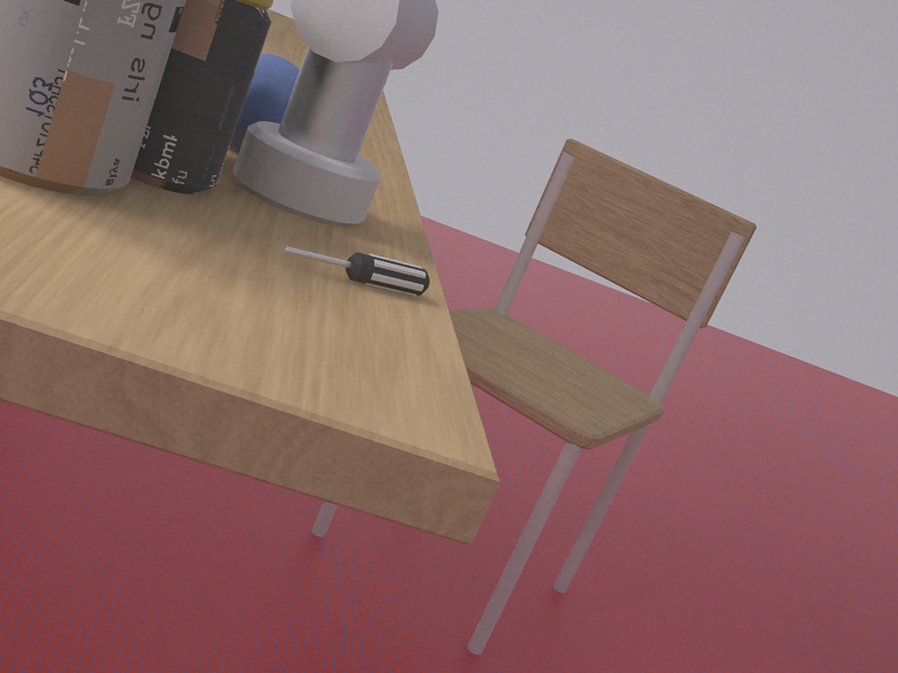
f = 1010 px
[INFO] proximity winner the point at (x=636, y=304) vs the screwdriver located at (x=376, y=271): the screwdriver located at (x=376, y=271)
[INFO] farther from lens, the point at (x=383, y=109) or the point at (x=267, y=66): the point at (x=383, y=109)
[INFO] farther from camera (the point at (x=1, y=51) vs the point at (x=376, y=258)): the point at (x=376, y=258)
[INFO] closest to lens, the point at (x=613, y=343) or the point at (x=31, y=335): the point at (x=31, y=335)
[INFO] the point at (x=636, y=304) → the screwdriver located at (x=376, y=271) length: 4940 millimetres
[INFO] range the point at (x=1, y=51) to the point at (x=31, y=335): 160 millimetres
